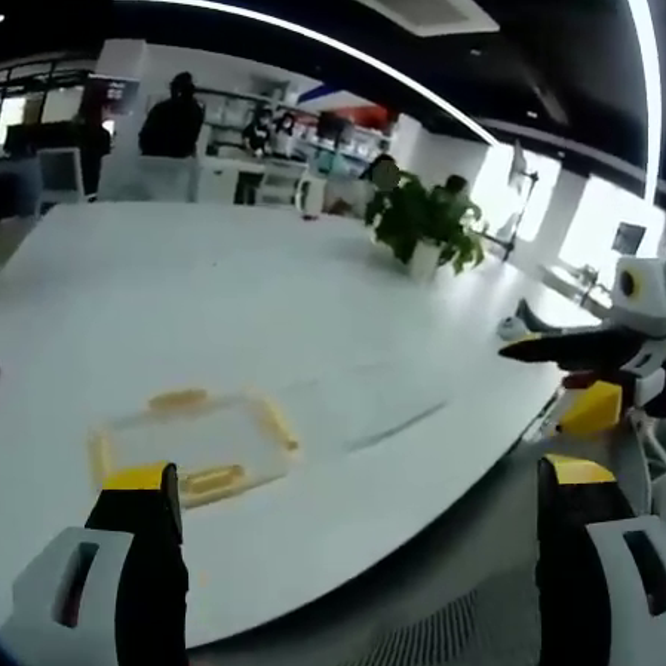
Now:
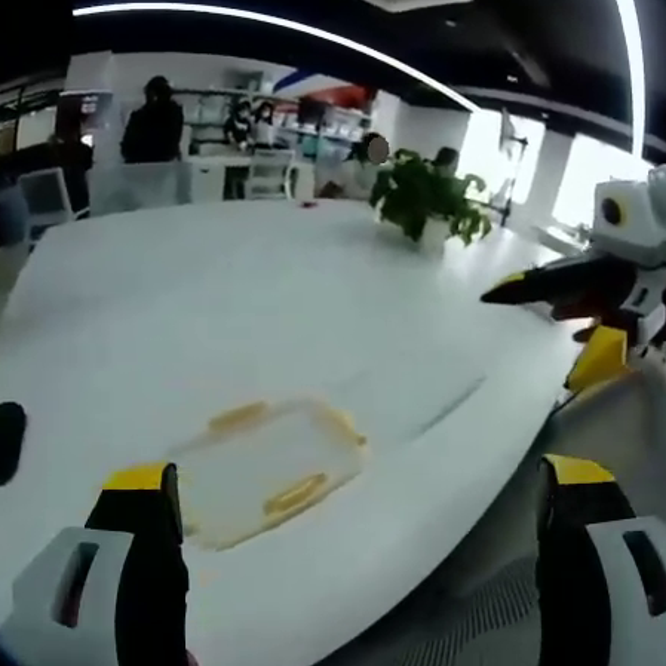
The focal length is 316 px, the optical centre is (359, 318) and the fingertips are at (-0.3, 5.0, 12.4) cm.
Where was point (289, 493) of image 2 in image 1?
[202, 476]
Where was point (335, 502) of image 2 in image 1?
[254, 498]
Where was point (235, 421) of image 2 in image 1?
[175, 405]
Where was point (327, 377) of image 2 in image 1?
[277, 380]
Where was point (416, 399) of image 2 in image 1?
[364, 414]
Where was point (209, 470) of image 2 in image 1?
[145, 445]
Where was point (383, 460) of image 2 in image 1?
[314, 467]
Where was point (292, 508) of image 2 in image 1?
[208, 493]
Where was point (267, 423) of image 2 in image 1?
[209, 412]
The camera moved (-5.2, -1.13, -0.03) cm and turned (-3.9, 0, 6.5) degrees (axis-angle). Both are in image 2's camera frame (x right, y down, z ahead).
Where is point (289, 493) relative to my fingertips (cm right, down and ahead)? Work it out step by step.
Same point in image 1: (202, 476)
Lens distortion: too large to triangulate
Depth ≈ 21.0 cm
Right of the camera ≈ -5.3 cm
Down from the camera ≈ 13.4 cm
Offset = (right, down, depth) − fingertips = (-5.3, 13.4, 21.0) − (-0.3, 5.0, 12.4) = (-5.0, 8.4, 8.6) cm
Would closing now pinch that exact spot? no
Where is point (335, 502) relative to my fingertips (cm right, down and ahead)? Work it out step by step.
Same point in image 1: (254, 498)
Lens distortion: too large to triangulate
Depth ≈ 24.0 cm
Right of the camera ≈ -2.0 cm
Down from the camera ≈ 16.0 cm
Offset = (right, down, depth) − fingertips = (-2.0, 16.0, 24.0) − (-0.3, 5.0, 12.4) = (-1.7, 11.0, 11.6) cm
Would closing now pinch that exact spot? no
